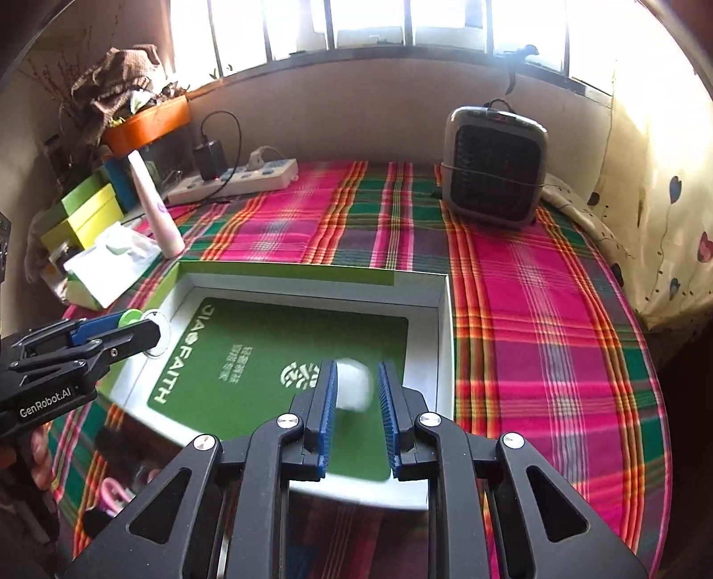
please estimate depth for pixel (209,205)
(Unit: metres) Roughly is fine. 0.39 metres
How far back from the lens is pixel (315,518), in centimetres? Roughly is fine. 12 centimetres
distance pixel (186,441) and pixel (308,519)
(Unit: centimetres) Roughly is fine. 10 centimetres
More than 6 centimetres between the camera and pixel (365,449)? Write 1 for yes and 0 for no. 1
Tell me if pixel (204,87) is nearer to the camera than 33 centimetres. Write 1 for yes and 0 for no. 0
